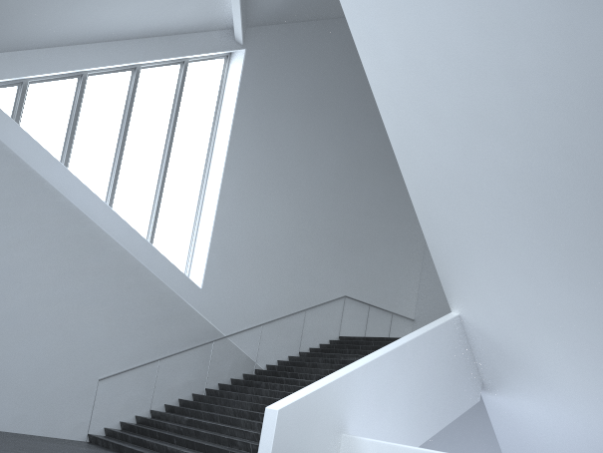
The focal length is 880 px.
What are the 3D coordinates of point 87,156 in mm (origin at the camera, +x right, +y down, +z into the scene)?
(-4521, -1483, 18475)

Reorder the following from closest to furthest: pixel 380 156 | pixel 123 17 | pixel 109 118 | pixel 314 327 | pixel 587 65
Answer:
1. pixel 587 65
2. pixel 123 17
3. pixel 109 118
4. pixel 314 327
5. pixel 380 156

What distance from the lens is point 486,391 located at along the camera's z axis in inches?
728

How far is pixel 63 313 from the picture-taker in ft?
56.5

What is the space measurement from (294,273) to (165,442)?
23.5 feet

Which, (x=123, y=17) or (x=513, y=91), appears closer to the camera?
(x=513, y=91)

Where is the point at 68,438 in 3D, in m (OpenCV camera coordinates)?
(-4.65, 4.22, 17.22)

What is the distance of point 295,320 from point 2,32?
1032 centimetres

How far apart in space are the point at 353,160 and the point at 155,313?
26.0 ft

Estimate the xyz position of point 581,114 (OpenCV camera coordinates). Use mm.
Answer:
(3385, -1353, 11030)

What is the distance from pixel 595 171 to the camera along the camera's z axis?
11483 mm

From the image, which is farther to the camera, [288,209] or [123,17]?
[288,209]

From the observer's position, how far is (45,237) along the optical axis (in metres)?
17.0

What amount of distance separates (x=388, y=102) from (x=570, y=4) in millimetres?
4637

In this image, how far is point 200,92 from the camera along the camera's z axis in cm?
2097

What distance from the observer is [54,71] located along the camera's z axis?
17.2 m

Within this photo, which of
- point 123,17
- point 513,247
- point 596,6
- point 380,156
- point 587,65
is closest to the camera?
point 596,6

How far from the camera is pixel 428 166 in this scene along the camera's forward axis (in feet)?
48.1

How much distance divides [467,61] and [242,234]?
9.93 m

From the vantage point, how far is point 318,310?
2312 cm

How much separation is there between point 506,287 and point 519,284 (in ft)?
1.39

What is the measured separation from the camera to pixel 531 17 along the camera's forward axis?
10.7 m
